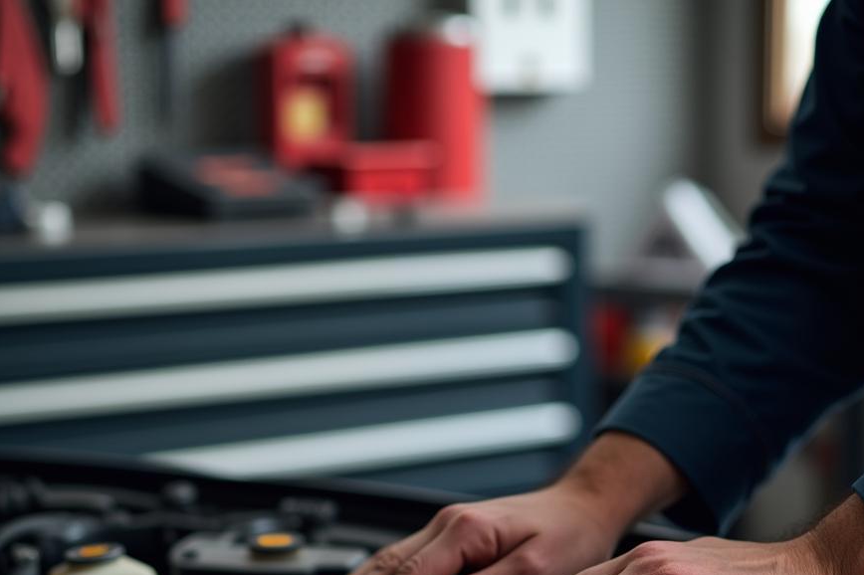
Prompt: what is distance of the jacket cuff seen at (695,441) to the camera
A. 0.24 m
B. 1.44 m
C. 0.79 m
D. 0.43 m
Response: B

